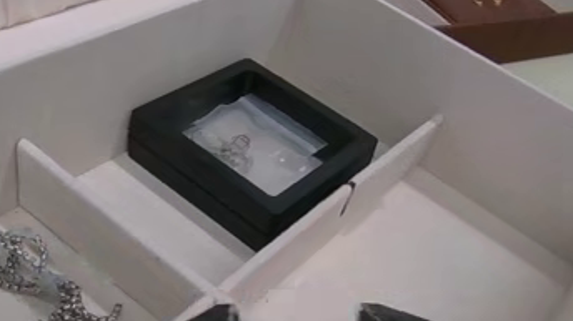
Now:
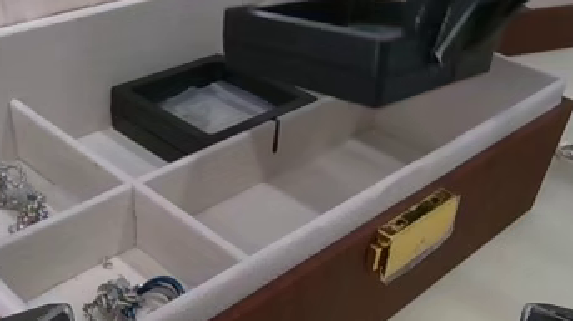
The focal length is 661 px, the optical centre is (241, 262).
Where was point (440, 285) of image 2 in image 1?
out of view
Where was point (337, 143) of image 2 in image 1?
[392, 192]
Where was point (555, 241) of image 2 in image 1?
out of view
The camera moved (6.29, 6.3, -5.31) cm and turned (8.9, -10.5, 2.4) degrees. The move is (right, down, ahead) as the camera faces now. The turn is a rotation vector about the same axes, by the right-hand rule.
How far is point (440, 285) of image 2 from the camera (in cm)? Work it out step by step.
Same point in image 1: out of view, so can't triangulate
Estimated depth ~ 24.0 cm
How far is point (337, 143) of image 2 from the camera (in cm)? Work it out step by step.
Same point in image 1: (392, 192)
Lens distortion: small
Without the rotation = (392, 192) rotated by (-8.9, 10.5, -2.4) degrees = (524, 285)
Parallax in x = 524 - 337 = 187 px
Pixels from centre = 524 - 241 = 283 px
Depth = (focal length * move right - pixels from centre * move ahead) / parallax = (661 * 6.29 - 283 * (-5.31)) / 187 = (4157.69 - (-1502.73)) / 187 = 5660.42 / 187 = 30.3 cm
